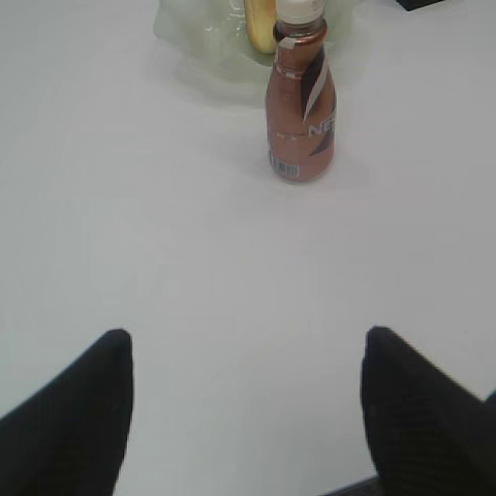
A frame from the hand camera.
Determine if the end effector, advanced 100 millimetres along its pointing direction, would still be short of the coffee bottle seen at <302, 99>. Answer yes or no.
Yes.

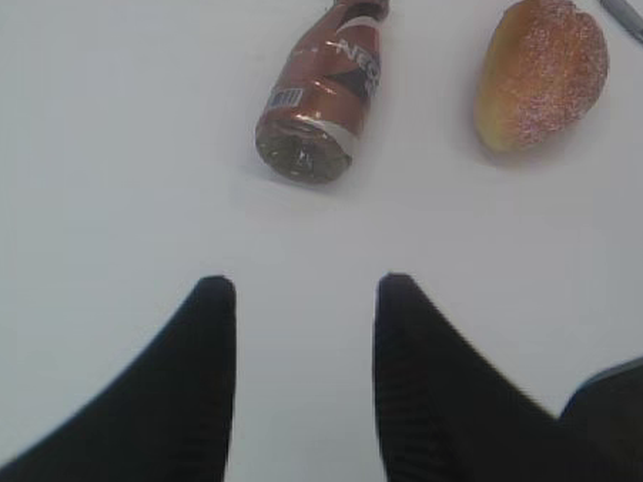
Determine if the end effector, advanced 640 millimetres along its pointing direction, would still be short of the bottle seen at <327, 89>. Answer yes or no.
No.

